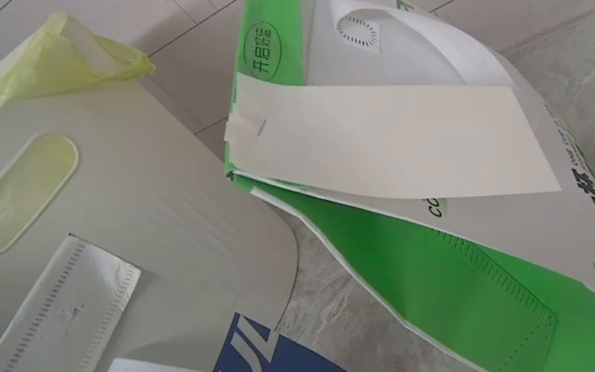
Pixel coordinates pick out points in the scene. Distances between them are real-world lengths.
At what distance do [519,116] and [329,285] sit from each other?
34.1 centimetres

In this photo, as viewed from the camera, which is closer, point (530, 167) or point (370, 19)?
point (530, 167)

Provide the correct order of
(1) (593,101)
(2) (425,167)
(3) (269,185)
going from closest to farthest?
(3) (269,185) < (2) (425,167) < (1) (593,101)

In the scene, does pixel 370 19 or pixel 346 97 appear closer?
pixel 346 97

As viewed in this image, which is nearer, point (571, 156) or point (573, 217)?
point (573, 217)

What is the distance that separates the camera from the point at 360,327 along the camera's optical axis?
467mm

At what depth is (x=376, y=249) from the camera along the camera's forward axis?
0.222 meters

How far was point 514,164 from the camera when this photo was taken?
0.680 ft

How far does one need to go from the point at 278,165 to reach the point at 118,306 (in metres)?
0.115

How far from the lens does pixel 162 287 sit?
271 mm

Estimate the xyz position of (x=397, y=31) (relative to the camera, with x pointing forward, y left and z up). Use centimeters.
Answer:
(29.3, -6.4, 8.9)

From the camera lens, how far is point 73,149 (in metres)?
0.409

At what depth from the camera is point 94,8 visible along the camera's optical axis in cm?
64.9

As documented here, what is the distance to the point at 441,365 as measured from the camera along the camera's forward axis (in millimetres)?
380

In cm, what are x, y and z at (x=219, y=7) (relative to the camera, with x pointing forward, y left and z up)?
(60.6, 8.2, 19.4)

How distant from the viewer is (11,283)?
41.5 cm

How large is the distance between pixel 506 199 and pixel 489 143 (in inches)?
1.19

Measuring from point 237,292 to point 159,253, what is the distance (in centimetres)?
8.9

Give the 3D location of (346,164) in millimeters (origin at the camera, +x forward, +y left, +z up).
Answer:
(204, -22, 8)

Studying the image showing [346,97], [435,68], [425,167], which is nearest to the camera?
[425,167]

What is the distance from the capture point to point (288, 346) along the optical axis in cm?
29.9

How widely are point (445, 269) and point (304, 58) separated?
0.414ft

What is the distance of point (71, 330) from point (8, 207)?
178 millimetres
